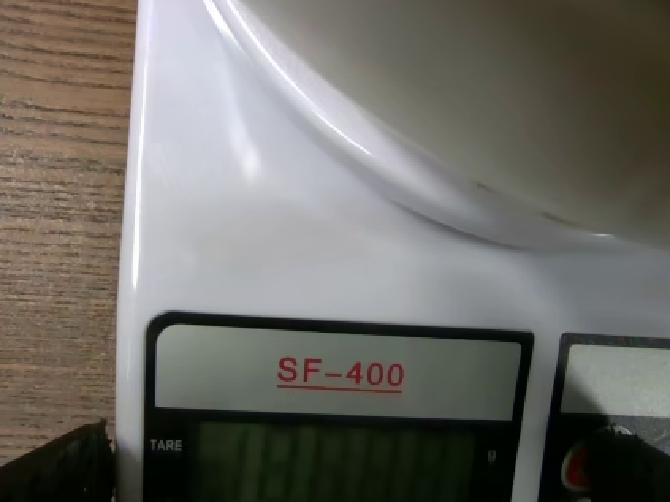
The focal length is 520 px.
**Question:** In this image, how far are the gripper's fingertips from the display near (333,467)? Reply in plain English.
**Answer:** Distance is 0.2 inches.

